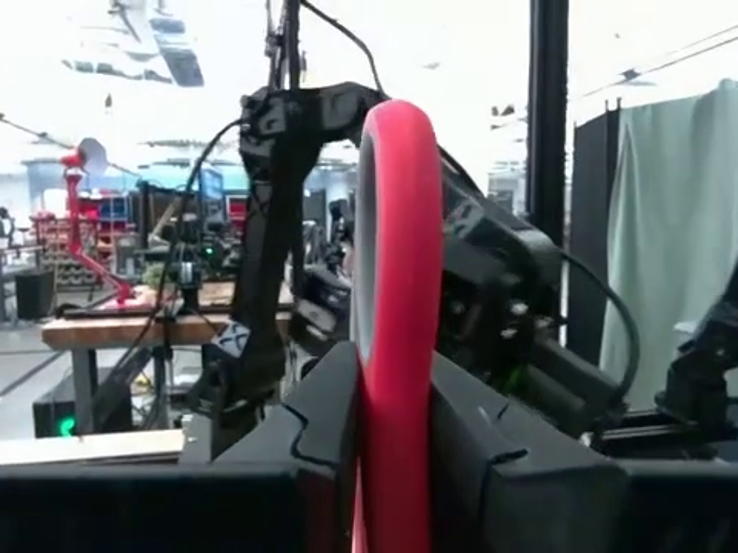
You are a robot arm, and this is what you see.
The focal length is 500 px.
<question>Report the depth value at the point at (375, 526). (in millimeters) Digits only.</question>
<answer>78</answer>
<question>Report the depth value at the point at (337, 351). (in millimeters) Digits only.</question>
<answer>99</answer>
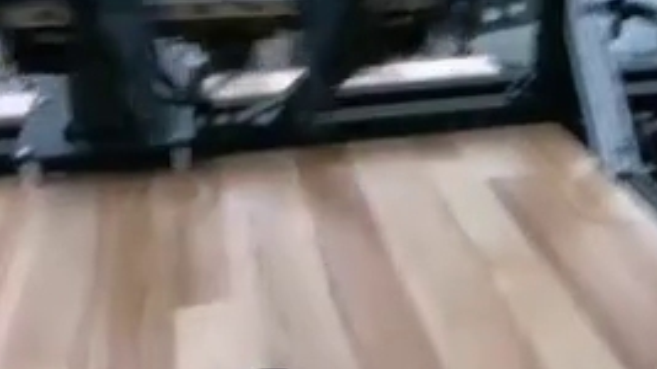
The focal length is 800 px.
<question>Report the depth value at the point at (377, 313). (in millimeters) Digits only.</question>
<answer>442</answer>
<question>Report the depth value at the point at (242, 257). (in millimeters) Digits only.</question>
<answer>505</answer>
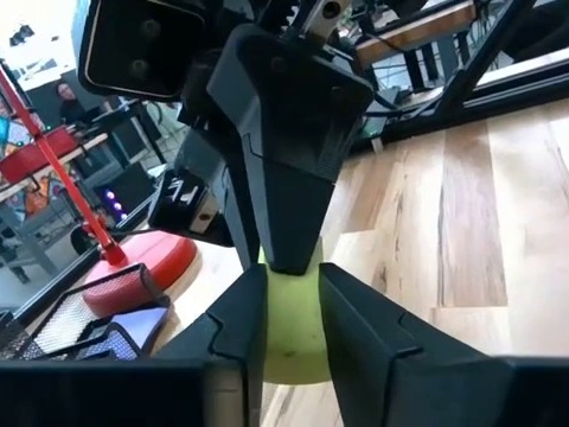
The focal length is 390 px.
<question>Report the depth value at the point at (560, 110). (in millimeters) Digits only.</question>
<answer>415</answer>
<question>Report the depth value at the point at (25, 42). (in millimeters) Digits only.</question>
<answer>3722</answer>
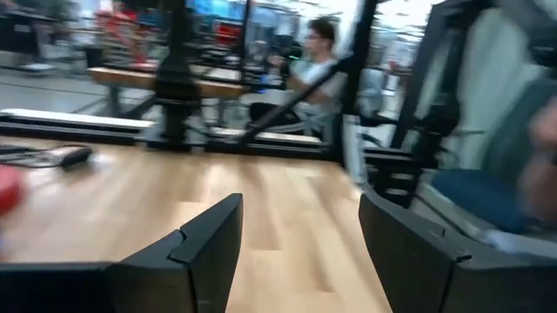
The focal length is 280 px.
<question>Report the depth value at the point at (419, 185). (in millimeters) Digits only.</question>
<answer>702</answer>
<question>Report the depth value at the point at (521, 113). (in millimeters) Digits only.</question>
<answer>1505</answer>
